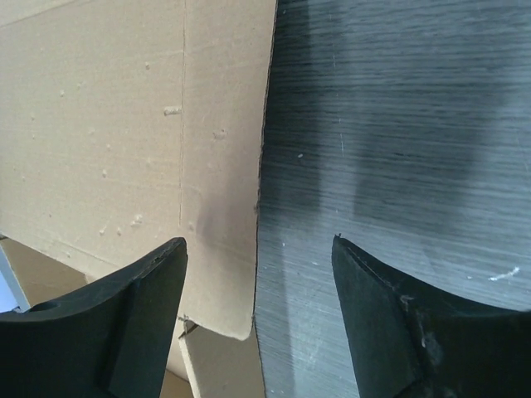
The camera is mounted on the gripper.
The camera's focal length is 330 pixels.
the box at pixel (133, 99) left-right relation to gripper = left
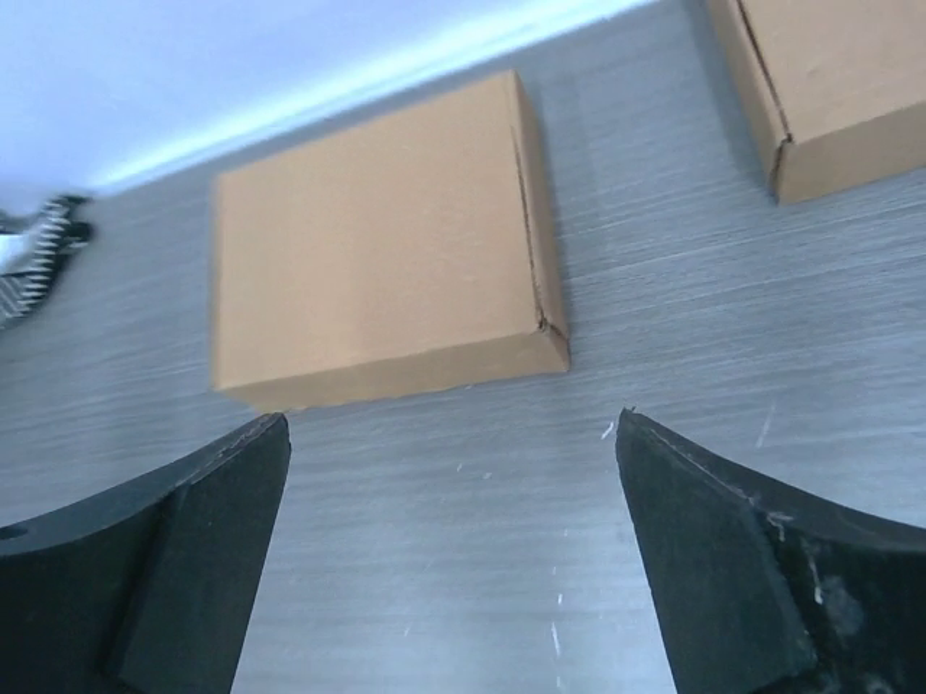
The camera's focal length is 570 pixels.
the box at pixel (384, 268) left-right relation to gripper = left
